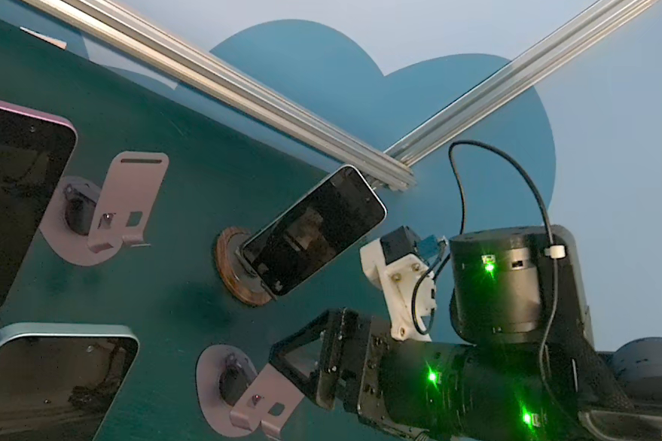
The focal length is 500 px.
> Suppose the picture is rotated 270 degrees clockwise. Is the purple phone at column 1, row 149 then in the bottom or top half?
bottom
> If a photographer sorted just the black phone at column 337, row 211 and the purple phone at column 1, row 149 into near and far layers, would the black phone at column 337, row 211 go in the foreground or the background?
the background
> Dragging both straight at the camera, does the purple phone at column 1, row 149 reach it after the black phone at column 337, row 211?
no
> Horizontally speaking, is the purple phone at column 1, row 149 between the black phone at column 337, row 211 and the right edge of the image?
no
